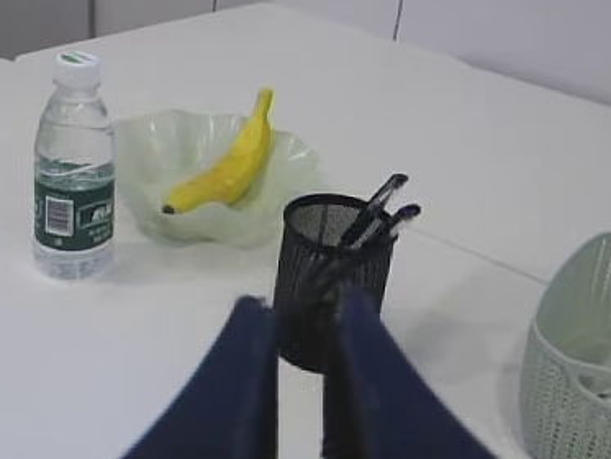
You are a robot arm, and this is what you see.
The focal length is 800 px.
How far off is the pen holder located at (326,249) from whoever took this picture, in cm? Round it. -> It's roughly 53 cm from the lens.
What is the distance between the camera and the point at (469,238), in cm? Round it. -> It's roughly 80 cm from the lens.
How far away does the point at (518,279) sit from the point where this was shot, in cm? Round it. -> Estimated at 74 cm.
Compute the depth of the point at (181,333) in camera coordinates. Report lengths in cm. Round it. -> Somewhere near 60 cm.
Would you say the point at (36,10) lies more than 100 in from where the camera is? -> No.
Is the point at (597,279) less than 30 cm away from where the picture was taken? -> No.
